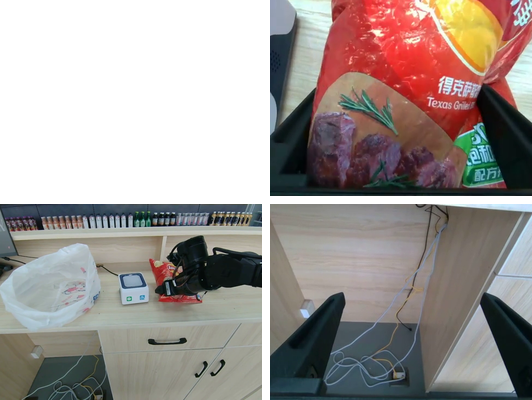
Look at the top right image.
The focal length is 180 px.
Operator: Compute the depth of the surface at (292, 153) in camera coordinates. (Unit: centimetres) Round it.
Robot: 7 centimeters
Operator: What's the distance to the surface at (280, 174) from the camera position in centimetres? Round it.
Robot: 6 centimeters
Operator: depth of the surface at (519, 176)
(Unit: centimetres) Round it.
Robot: 8 centimeters
